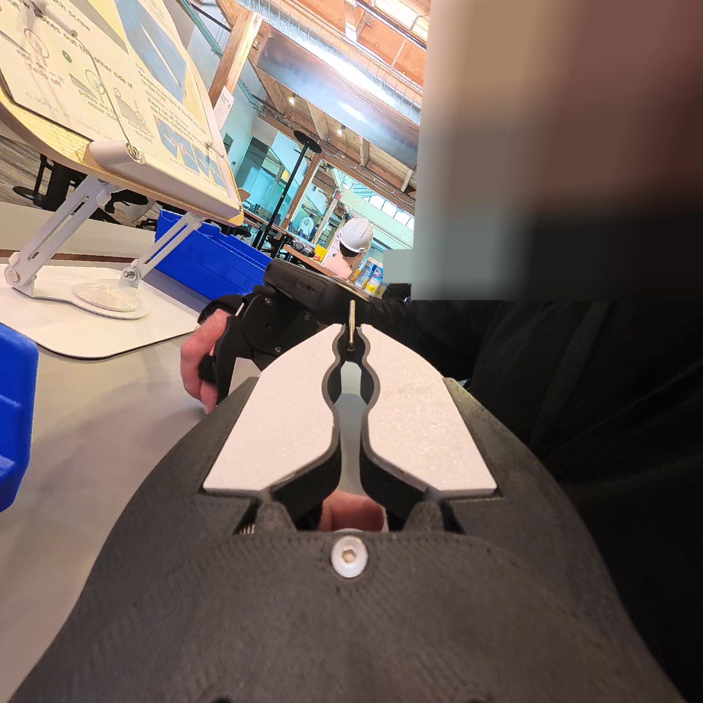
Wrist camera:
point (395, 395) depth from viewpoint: 0.087 meters
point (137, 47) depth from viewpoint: 0.292 meters
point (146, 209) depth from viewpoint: 2.725 meters
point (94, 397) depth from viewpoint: 0.236 meters
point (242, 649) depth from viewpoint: 0.040 meters
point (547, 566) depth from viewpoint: 0.052 meters
